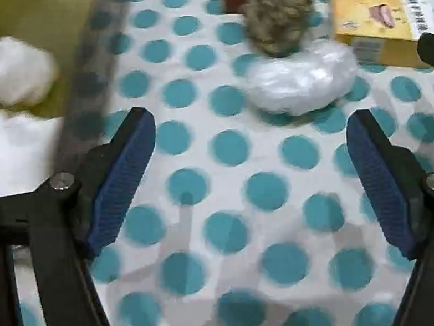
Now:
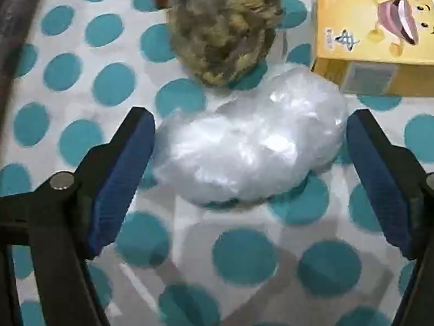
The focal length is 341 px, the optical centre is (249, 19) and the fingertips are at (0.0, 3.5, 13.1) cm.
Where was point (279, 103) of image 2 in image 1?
[319, 54]
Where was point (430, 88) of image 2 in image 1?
[405, 58]
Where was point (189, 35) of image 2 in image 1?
[262, 18]
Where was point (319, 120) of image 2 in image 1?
[342, 64]
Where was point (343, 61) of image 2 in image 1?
[351, 36]
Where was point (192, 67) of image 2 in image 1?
[259, 42]
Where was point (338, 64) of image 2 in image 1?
[349, 37]
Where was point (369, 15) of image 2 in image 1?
[364, 13]
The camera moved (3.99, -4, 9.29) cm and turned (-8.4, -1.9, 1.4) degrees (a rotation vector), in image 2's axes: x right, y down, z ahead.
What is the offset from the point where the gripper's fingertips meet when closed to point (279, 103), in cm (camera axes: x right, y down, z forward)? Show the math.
Same point in image 1: (319, 54)
Lens distortion: small
With the camera's turn undone = (319, 54) rotated by (8.4, 1.9, -1.4) degrees = (331, 2)
Parallax in y = 2 − 103 = -101 px
Pixels from centre = 2 − 19 = -17 px
Depth = (focal length × move down − pixels from centre × move ahead) / parallax = (341 × (-4) − (-17) × 9.29) / (-101) = (-1364 − (-157.93)) / (-101) = -1206.07 / (-101) = 11.9 cm
Right of the camera = (x − centre x) × depth / focal length = (279 − 249) × 11.9 / 341 = 1.0 cm
Down from the camera = (y − centre y) × depth / focal length = (103 − 19) × 11.9 / 341 = 2.9 cm
From the fingertips = (right, down, depth) − fingertips = (1.0, 2.9, 11.9) − (0.0, 3.5, 13.1) = (1.0, -0.6, -1.2) cm
Between the fingers? yes
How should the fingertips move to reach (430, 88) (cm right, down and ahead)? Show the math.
Same point in image 1: (405, 58)
Lens distortion: significant, but it mostly cancels in the depth
With the camera's turn undone = (405, 58) rotated by (8.4, 1.9, -1.4) degrees = (418, 4)
Parallax in y = 4 − 88 = -84 px
Pixels from centre = 4 − 19 = -15 px
Depth = (focal length × move down − pixels from centre × move ahead) / parallax = (341 × (-4) − (-15) × 9.29) / (-84) = (-1364 − (-139.35)) / (-84) = -1224.65 / (-84) = 14.6 cm
Right of the camera ≈ 8.8 cm
Down from the camera ≈ 3.3 cm
From the fingertips = (right, down, depth) − fingertips = (8.8, 3.3, 14.6) − (0.0, 3.5, 13.1) = (8.8, -0.2, 1.5) cm
Between the fingers? no
